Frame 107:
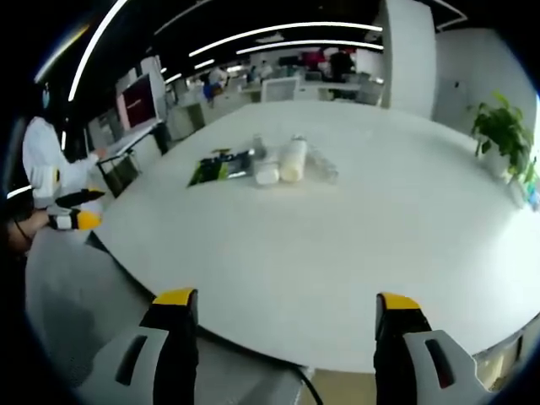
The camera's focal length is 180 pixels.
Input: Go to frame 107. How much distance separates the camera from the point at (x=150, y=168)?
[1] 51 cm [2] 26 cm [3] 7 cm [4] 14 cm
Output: [1] 51 cm
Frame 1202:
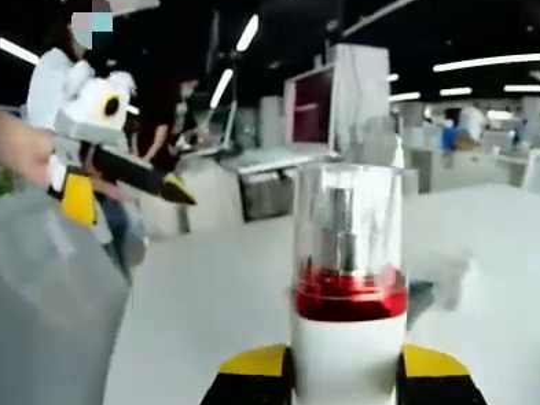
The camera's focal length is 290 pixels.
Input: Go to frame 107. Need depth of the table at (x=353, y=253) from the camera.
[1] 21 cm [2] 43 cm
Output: [1] 21 cm
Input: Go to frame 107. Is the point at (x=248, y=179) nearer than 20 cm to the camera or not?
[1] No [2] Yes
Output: [1] No
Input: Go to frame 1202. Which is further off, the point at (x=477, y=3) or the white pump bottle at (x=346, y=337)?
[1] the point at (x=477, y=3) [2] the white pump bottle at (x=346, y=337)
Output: [1] the point at (x=477, y=3)
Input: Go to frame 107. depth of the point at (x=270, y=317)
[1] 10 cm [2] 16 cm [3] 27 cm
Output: [2] 16 cm
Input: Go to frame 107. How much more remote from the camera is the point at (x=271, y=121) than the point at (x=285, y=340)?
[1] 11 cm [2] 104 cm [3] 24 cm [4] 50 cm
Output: [4] 50 cm
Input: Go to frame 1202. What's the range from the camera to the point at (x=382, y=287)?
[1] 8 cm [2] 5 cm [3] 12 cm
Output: [1] 8 cm
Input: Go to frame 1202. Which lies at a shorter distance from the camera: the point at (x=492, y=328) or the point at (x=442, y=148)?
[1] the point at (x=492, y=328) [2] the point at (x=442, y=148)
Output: [1] the point at (x=492, y=328)
